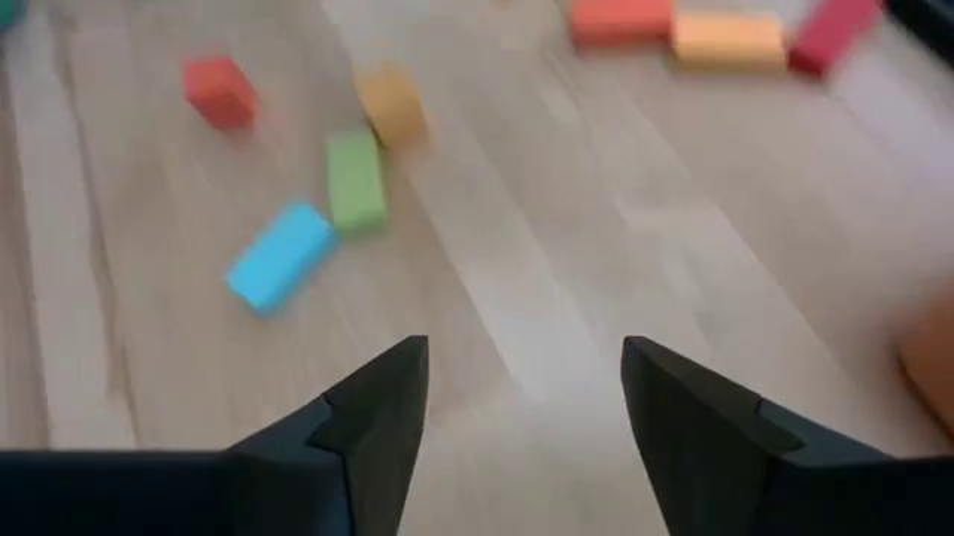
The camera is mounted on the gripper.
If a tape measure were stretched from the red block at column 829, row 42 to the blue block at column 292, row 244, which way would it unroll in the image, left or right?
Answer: left
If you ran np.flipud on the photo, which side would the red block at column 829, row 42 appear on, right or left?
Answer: right
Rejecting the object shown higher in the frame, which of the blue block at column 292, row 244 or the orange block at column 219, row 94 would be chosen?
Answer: the blue block
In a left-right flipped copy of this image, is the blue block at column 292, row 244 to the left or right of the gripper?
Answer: right
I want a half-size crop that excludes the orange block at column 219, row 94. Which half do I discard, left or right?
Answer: left
